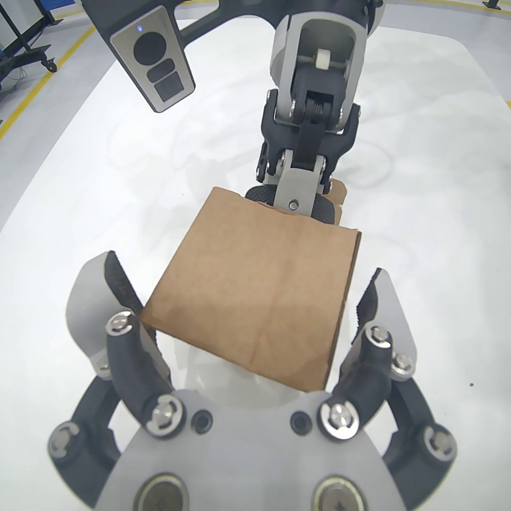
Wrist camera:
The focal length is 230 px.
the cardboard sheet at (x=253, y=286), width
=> 7.9 cm
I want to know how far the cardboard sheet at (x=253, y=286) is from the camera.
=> 10.2 cm
